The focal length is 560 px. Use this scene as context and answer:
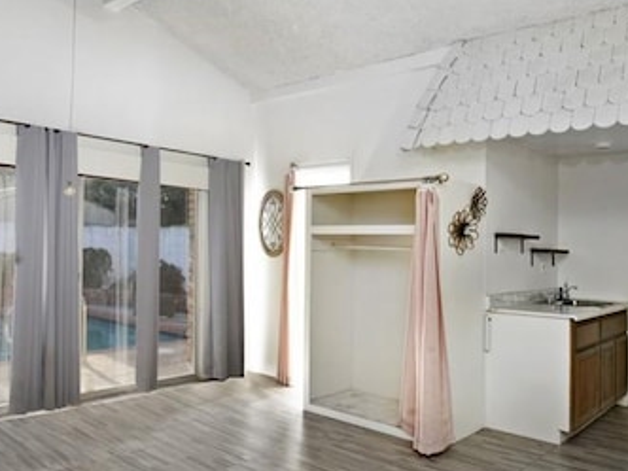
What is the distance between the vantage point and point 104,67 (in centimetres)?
545

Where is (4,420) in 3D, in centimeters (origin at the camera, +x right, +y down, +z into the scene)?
(-258, 154, 469)

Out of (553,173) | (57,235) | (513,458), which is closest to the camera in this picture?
(513,458)

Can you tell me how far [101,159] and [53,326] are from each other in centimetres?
161

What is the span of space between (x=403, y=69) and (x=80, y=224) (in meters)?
3.42

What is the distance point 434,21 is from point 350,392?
352cm

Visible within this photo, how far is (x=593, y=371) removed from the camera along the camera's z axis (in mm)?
4655

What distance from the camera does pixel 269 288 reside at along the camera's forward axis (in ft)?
21.3

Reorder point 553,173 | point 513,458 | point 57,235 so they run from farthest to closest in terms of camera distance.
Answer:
point 553,173 > point 57,235 > point 513,458

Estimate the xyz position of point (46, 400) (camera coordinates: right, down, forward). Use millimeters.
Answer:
(-2325, 1422, 4881)

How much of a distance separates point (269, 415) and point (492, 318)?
212cm

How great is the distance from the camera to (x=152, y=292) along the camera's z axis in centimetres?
558

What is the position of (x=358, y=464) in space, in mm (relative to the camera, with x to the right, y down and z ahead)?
(305, 1579, 3944)

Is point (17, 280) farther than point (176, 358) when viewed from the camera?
No

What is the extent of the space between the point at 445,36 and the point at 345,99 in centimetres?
126

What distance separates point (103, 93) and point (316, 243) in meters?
2.55

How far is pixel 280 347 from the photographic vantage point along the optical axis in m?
6.15

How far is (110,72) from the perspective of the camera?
5481 mm

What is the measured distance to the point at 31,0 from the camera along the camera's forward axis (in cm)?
495

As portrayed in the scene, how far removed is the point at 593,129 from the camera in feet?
13.8

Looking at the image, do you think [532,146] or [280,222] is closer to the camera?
[532,146]

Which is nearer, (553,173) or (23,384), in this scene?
(23,384)

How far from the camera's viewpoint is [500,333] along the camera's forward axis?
15.6 ft
